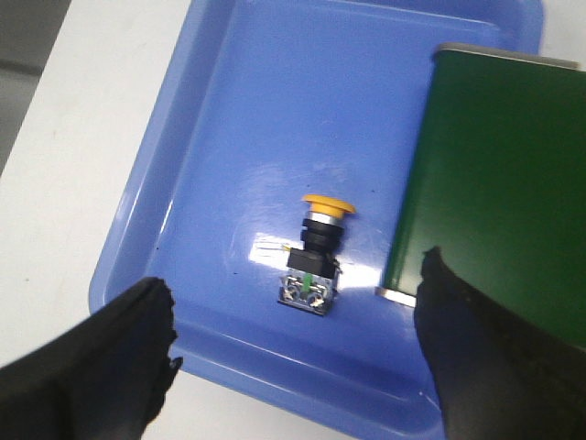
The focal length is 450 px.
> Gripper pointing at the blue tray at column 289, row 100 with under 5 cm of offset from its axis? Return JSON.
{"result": true}
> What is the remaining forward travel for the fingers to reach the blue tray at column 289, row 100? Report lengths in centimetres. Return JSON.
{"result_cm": 25.6}
